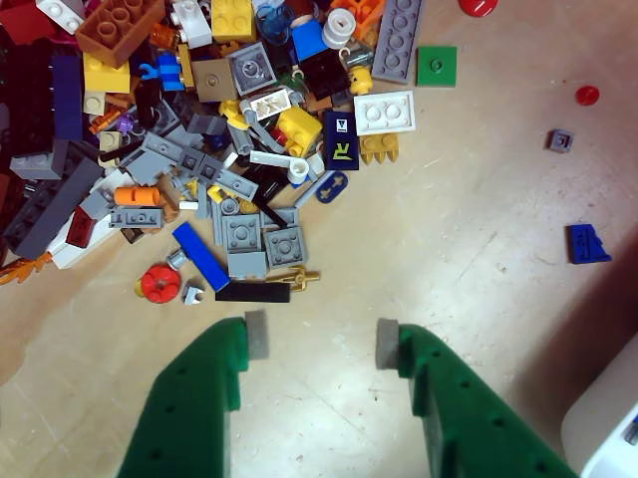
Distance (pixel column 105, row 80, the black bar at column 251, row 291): 9.2 cm
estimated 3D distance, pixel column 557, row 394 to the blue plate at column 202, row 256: 16.5 cm
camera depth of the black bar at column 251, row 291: 14.2 cm
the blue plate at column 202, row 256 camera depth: 14.1 cm
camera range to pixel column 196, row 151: 13.1 cm
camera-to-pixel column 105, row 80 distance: 12.1 cm
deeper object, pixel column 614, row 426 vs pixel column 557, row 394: Pixel column 557, row 394
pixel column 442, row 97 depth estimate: 14.9 cm
